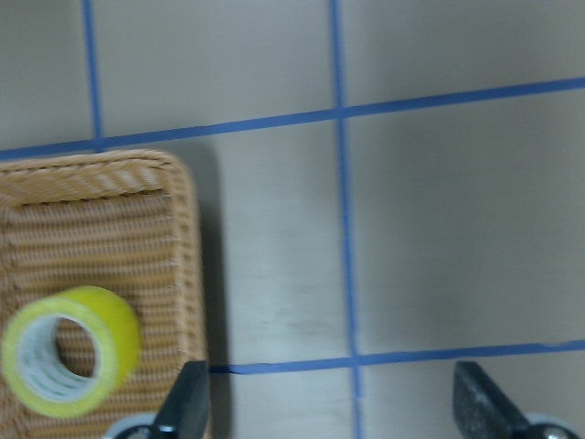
sideways and up-down gripper shift to the tape near 43,384 - Left by 9.9 inches; down by 4.8 inches
remaining stroke from fingertips to the tape near 43,384 - 8.8 inches
